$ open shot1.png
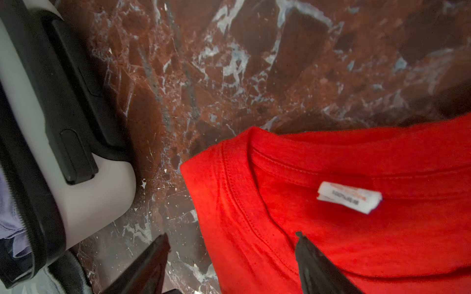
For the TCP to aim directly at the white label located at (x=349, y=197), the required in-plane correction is 7.2 cm to the right and 1.9 cm up.
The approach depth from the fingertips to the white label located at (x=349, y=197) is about 1.3 cm.
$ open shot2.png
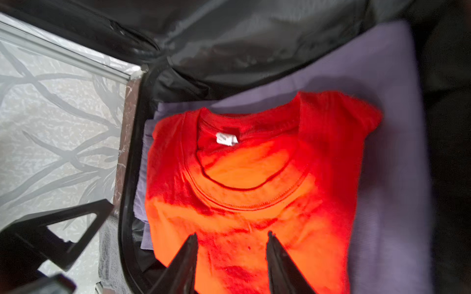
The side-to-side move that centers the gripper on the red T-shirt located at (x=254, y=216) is 2.8 cm to the right.
